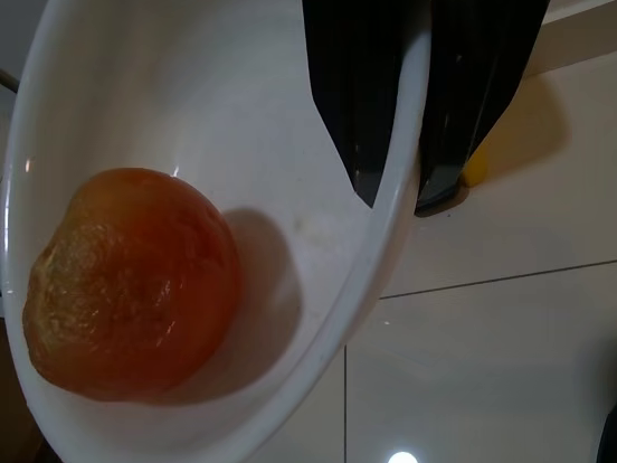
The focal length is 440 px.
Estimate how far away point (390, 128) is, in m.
0.072
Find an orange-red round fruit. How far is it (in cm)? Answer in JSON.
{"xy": [132, 280], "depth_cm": 11.1}
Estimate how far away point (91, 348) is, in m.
0.108
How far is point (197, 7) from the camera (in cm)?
14.7
